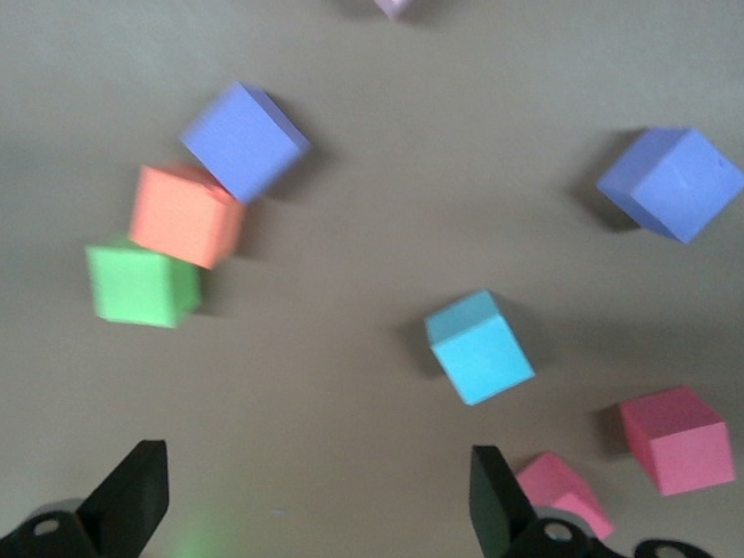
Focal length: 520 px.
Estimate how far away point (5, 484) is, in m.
0.535
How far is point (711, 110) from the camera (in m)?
0.395
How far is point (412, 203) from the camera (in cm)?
42.7
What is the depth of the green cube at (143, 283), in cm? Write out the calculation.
True span ≈ 8.9 cm
Edge pixels: (90, 278), (201, 290)
Span in the image = √((201 - 90)² + (290 - 278)²) = 112 px
Distance = focal length · true span / span in the image = 520 · 8.9 / 112 = 41.3 cm
